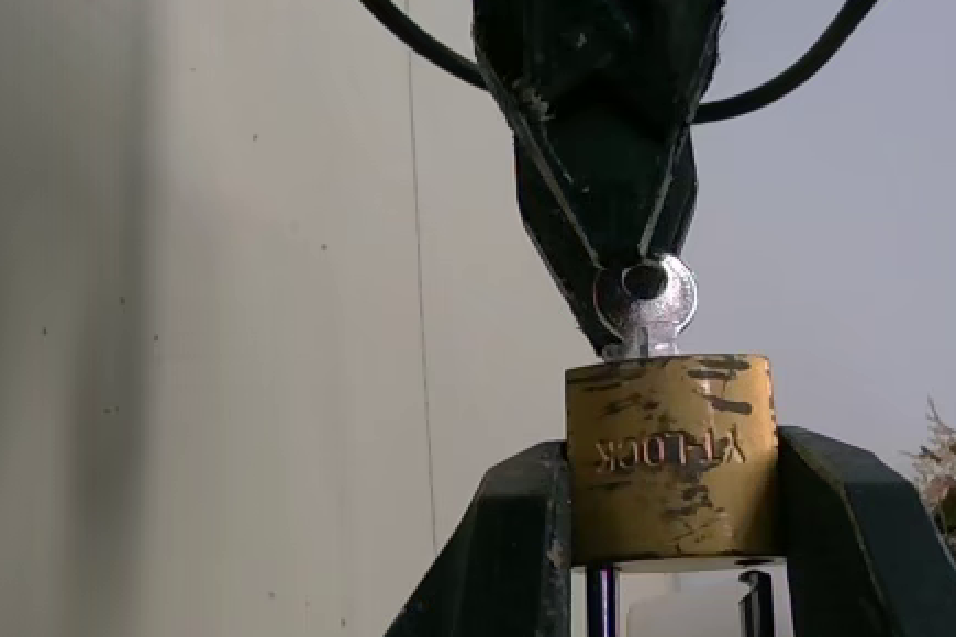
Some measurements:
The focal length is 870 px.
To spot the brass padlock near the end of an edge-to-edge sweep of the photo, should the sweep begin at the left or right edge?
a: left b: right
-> a
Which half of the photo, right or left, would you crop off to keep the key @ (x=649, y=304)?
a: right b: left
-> b
